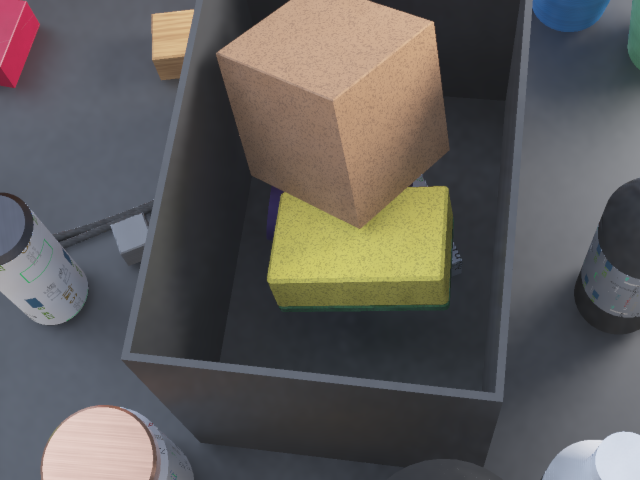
The distance between the camera and the block near (131, 237) comes out to 803 millimeters.
Relative to the camera, the can near (37, 267) sits at a depth of 720 millimeters.
The nearer to the camera, of the sponge near (364, 257) and point (487, 88), is the sponge near (364, 257).
The distance between the camera and point (249, 310) comes out to 798 millimeters.
The Euclidean distance from the block near (131, 237) to the box near (338, 103) measures 273 millimeters.
Point (68, 455) sits 659 millimeters from the camera.
